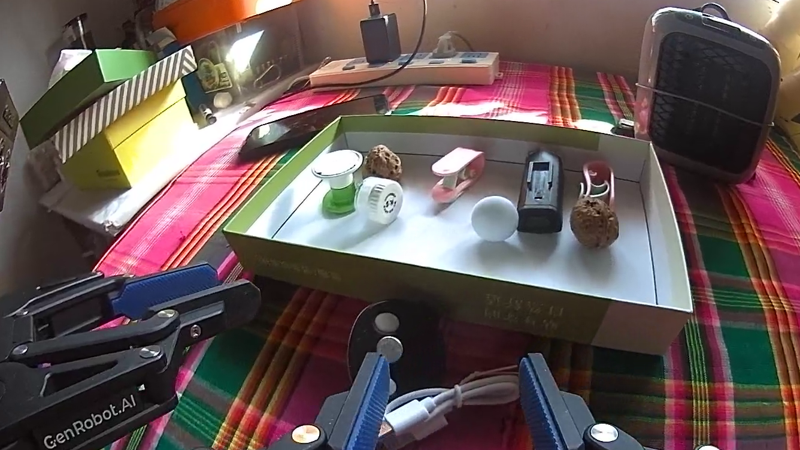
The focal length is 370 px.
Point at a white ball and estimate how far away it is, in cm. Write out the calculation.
Location: (494, 219)
Opposite edges: (470, 219), (517, 219)
Size in pixels = 517 - 470 = 47 px
Physical size ≈ 2.5 cm
Depth = focal length * physical size / size in pixels = 370 * 2.5 / 47 = 19.7 cm
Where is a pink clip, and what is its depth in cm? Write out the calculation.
Location: (458, 174)
Opposite edges: (441, 157), (468, 187)
Size in pixels = sqrt((468 - 441)^2 + (187 - 157)^2) = 40 px
Physical size ≈ 2.7 cm
Depth = focal length * physical size / size in pixels = 370 * 2.7 / 40 = 25.0 cm
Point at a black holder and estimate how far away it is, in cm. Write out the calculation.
Location: (541, 195)
Opposite edges: (520, 191), (563, 192)
Size in pixels = sqrt((563 - 520)^2 + (192 - 191)^2) = 43 px
Physical size ≈ 2.5 cm
Depth = focal length * physical size / size in pixels = 370 * 2.5 / 43 = 21.5 cm
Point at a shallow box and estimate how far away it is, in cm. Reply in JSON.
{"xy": [633, 324], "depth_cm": 13.9}
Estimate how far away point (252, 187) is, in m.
0.281
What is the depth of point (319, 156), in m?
0.257
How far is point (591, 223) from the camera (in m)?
0.184
